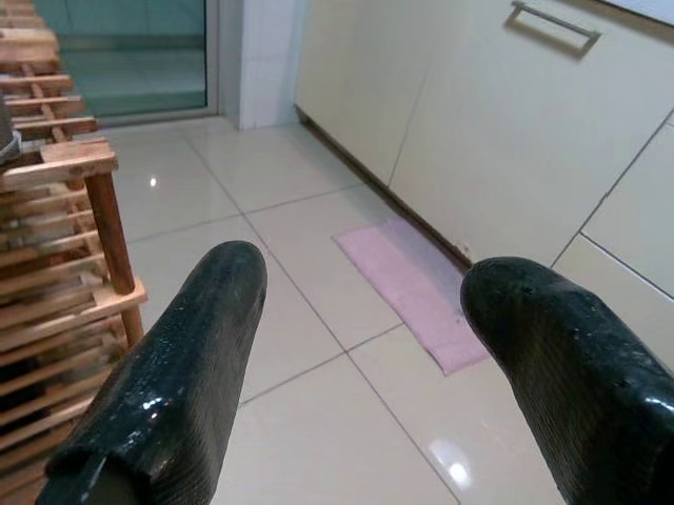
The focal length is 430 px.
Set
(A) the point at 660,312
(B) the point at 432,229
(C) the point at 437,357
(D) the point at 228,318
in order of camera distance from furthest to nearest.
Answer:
(B) the point at 432,229 → (C) the point at 437,357 → (A) the point at 660,312 → (D) the point at 228,318

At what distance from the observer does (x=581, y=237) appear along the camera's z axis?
836 mm

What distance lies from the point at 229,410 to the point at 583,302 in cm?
6.3

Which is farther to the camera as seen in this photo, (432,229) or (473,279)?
(432,229)

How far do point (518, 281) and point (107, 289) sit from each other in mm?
529

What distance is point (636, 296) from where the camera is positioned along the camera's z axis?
78.5 centimetres

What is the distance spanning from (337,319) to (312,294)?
3.53 inches

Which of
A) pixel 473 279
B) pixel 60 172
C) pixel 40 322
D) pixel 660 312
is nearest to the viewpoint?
pixel 473 279

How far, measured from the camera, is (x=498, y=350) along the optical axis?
0.295 feet

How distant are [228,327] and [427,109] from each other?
106.3cm

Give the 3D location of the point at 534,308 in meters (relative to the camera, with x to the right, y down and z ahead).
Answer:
(0.036, 0.011, 0.076)

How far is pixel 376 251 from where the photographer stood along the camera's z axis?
115.6 centimetres

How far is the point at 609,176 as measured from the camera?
30.16 inches

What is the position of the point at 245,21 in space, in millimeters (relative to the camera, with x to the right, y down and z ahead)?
(-290, -712, 1338)

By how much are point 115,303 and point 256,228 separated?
658 mm

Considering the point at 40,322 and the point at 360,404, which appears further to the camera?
the point at 360,404

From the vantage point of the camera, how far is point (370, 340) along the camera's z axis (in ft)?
3.125

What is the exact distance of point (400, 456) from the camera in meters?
0.798

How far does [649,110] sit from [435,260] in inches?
23.59

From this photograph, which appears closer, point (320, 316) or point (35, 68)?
point (35, 68)

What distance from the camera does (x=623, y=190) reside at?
2.473ft

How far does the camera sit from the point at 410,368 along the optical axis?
920 mm

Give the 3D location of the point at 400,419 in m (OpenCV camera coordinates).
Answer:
(0.126, 0.344, 0.842)
